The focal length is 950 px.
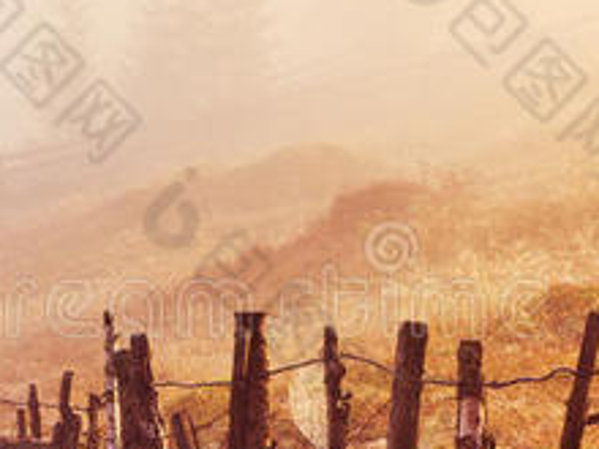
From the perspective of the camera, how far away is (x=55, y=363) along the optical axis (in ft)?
88.1

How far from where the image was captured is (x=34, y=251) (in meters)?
43.1

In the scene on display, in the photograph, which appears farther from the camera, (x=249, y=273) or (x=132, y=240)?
(x=132, y=240)

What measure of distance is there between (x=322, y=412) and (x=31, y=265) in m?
27.6

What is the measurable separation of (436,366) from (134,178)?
3872 centimetres

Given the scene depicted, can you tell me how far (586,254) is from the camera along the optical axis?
2539 cm

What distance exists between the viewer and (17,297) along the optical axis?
3698 centimetres

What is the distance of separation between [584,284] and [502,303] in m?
1.78

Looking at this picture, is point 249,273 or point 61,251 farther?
point 61,251

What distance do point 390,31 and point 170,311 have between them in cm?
4642

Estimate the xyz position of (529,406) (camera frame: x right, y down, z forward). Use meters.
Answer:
(3.41, 2.72, 14.21)

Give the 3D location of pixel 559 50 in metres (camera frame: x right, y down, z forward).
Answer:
(14.43, -9.64, 54.55)

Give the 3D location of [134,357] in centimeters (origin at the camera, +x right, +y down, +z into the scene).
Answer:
(-142, 115, 809)

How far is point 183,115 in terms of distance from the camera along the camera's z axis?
65.2m

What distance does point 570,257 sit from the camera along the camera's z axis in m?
25.5

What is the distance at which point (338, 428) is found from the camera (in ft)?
26.1

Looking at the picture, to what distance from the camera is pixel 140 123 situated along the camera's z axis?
64.4 meters

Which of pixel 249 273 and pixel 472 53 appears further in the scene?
pixel 472 53

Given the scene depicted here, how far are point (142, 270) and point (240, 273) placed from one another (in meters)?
5.20

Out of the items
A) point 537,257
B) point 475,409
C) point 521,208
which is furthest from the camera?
point 521,208

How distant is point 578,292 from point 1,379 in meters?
15.4

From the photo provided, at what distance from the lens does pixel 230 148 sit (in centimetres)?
5720

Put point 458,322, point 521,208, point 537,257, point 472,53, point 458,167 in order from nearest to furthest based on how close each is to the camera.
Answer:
point 458,322, point 537,257, point 521,208, point 458,167, point 472,53
